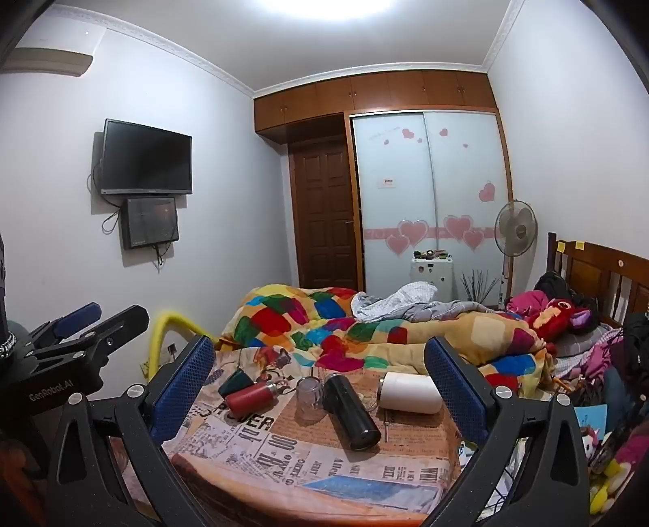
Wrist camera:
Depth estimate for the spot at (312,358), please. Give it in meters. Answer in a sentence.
The distance between the lens and the spot at (312,358) is 0.93m.
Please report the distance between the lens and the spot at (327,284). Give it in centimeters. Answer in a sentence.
The estimated depth of the spot at (327,284) from the camera is 326cm.
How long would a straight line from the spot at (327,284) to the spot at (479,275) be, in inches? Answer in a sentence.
Between the spot at (327,284) and the spot at (479,275), the distance is 74in.
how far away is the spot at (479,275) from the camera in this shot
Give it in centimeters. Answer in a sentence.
From where the picture was taken, the spot at (479,275) is about 202cm away.
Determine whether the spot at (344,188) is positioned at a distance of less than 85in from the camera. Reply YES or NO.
NO
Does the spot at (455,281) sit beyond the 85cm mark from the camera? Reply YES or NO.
YES
